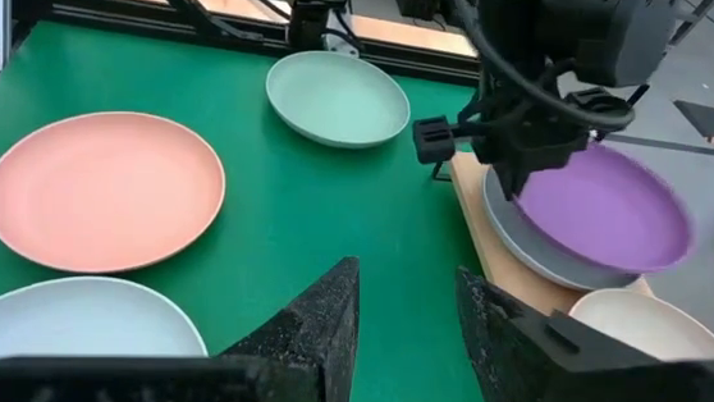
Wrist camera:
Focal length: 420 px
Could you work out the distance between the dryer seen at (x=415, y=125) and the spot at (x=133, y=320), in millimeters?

no dryer visible

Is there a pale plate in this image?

yep

